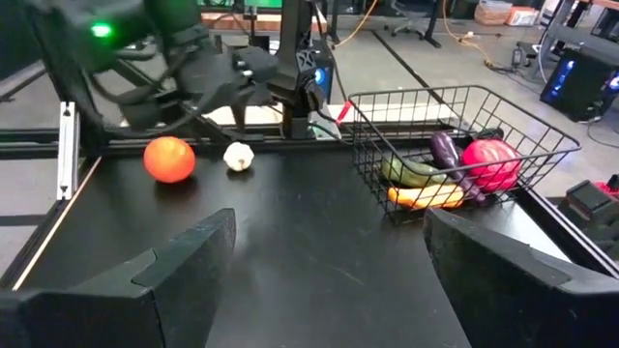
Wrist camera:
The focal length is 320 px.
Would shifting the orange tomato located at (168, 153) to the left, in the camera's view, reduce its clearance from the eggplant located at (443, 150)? No
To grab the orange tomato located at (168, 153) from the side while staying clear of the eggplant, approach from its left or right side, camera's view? Left
